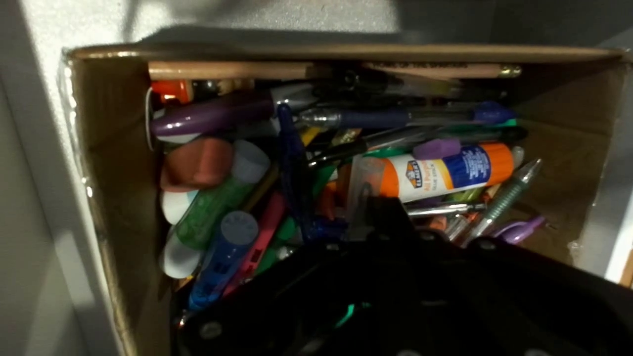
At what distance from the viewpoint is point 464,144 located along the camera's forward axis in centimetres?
20.7

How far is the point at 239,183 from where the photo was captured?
160 mm

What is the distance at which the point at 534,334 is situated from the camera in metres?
0.074

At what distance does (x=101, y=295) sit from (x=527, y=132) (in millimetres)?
282

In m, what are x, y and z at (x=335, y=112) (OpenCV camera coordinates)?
(0.007, -0.029, 0.156)

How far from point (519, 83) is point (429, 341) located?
0.638ft

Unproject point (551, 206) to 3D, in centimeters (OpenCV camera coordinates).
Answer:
(13.6, 1.5, 21.3)

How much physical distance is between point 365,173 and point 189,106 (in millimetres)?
81

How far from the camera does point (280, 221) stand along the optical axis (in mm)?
180

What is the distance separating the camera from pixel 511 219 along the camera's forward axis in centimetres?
22.1

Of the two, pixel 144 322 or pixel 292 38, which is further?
pixel 292 38

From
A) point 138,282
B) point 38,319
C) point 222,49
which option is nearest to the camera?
point 222,49

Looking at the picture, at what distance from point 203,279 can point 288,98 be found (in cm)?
9.8

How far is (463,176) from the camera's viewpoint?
0.202 metres

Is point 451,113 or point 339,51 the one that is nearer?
point 339,51

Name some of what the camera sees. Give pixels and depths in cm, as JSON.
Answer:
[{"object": "cardboard box", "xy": [316, 50], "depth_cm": 12.6}, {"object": "blue pen", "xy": [293, 163], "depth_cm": 15.8}, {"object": "glue stick", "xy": [434, 170], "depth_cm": 19.6}, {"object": "green ribbed grip", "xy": [506, 200], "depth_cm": 21.7}]

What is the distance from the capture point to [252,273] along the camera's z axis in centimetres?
18.7

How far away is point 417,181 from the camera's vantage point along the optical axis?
7.59 inches
